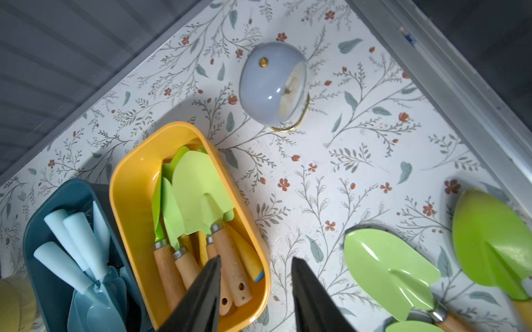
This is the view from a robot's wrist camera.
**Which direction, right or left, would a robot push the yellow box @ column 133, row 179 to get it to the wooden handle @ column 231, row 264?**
right

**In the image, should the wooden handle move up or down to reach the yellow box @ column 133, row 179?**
up

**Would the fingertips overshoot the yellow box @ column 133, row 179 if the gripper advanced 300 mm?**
yes

